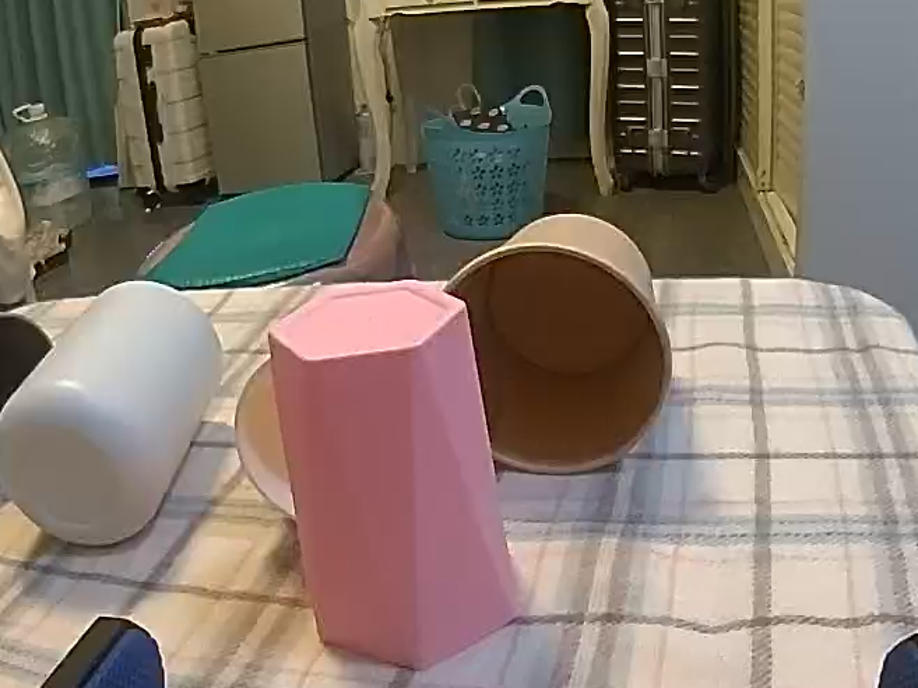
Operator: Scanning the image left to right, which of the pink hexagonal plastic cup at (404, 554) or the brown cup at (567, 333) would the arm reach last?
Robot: the brown cup
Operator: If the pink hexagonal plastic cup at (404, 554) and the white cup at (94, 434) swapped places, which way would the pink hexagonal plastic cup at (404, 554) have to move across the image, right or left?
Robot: left
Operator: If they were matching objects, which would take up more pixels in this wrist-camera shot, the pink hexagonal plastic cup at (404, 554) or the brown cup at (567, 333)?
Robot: the pink hexagonal plastic cup
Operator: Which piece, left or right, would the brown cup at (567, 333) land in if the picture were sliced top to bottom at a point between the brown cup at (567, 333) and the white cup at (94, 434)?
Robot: right
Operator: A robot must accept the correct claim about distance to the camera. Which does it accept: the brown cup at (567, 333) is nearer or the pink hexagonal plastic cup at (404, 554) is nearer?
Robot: the pink hexagonal plastic cup is nearer
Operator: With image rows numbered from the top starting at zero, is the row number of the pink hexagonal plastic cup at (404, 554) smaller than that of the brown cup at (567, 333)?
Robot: no
